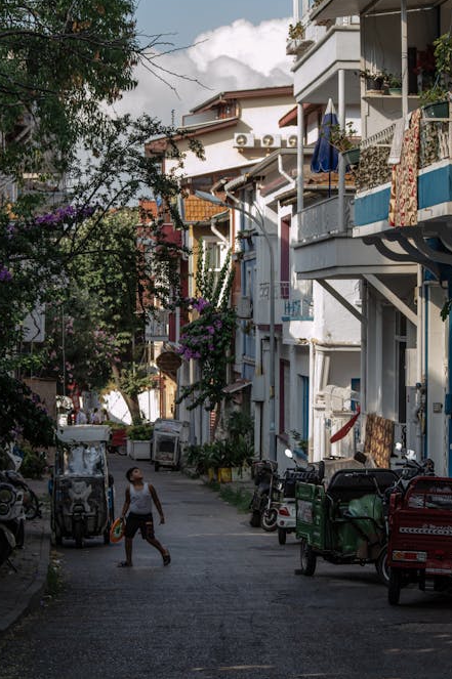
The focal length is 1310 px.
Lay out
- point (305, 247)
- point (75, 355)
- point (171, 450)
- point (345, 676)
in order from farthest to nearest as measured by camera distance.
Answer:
point (75, 355) > point (171, 450) > point (305, 247) > point (345, 676)

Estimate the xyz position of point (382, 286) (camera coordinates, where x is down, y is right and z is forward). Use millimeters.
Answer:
(-882, 2596, 21667)

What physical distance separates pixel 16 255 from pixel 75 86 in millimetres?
2587

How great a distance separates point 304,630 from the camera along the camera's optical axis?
39.5 ft

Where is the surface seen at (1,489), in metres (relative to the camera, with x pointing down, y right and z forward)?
(1.89, -2.84, 16.56)

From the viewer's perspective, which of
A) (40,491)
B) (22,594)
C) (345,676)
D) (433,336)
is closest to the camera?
(345,676)

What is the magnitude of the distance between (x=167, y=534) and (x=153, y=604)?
38.6 ft

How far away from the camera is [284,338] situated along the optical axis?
3634cm

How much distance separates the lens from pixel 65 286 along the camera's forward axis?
20.9 m

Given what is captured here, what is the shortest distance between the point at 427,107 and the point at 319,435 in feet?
52.5

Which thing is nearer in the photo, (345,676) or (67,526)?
(345,676)

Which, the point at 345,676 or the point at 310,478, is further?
the point at 310,478

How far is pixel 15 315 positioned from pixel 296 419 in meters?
16.6

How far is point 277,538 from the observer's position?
980 inches

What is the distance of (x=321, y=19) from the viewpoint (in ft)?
71.8

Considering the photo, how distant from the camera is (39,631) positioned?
12.4m

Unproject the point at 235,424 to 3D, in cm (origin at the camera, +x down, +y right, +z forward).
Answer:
(281, 30, 4327)

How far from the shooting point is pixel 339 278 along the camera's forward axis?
23.2m

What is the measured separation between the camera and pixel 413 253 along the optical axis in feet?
60.6

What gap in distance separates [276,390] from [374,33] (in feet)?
62.6

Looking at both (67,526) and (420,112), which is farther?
(67,526)

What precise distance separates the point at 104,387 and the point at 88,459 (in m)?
46.3

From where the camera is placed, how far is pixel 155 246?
21.2 meters
